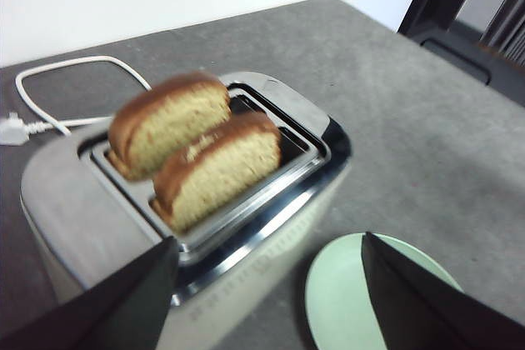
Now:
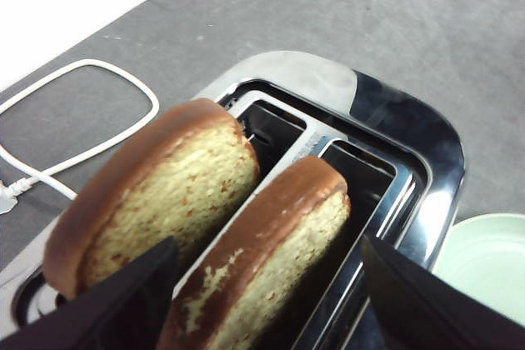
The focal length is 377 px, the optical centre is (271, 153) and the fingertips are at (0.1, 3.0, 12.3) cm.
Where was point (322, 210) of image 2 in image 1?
[264, 139]
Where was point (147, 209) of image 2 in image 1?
[171, 116]
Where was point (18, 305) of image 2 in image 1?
[80, 150]
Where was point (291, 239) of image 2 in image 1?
[245, 142]
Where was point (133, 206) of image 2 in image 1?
[167, 108]
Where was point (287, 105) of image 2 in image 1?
[257, 101]
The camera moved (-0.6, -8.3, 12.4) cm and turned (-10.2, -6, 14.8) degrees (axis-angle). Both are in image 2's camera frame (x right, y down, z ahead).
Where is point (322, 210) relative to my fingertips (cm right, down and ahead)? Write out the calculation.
Same point in image 1: (264, 139)
Lens distortion: small
Without the rotation = (264, 139) rotated by (10.2, 6, -14.8) degrees = (291, 68)
Disparity in y = 68 - 210 = -142 px
Pixels from centre = 68 - 153 = -85 px
Depth = (focal length * move down - pixels from centre * move ahead) / disparity = (377 * (-8.3) - (-85) * 12.4) / (-142) = (-3129.1 - (-1054)) / (-142) = -2075.1 / (-142) = 14.6 cm
Right of the camera = (x - centre x) * depth / focal length = (322 - 271) * 14.6 / 377 = 2.0 cm
Down from the camera = (y - centre y) * depth / focal length = (210 - 153) * 14.6 / 377 = 2.2 cm
From the fingertips = (right, down, depth) - fingertips = (2.0, 2.2, 14.6) - (0.1, 3.0, 12.3) = (1.9, -0.8, 2.3) cm
Would the fingertips close on that exact spot? no
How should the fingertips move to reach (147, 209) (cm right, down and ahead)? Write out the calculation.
Same point in image 1: (171, 116)
Lens distortion: small
Without the rotation = (171, 116) rotated by (10.2, 6, -14.8) degrees = (195, 71)
Disparity in y = 71 - 209 = -138 px
Pixels from centre = 71 - 153 = -82 px
Depth = (focal length * move down - pixels from centre * move ahead) / disparity = (377 * (-8.3) - (-82) * 12.4) / (-138) = (-3129.1 - (-1016.8)) / (-138) = -2112.3 / (-138) = 15.3 cm
Right of the camera = (x - centre x) * depth / focal length = (147 - 271) * 15.3 / 377 = -5.0 cm
Down from the camera = (y - centre y) * depth / focal length = (209 - 153) * 15.3 / 377 = 2.3 cm
From the fingertips = (right, down, depth) - fingertips = (-5.0, 2.3, 15.3) - (0.1, 3.0, 12.3) = (-5.1, -0.7, 3.0) cm
Would the fingertips close on that exact spot? no
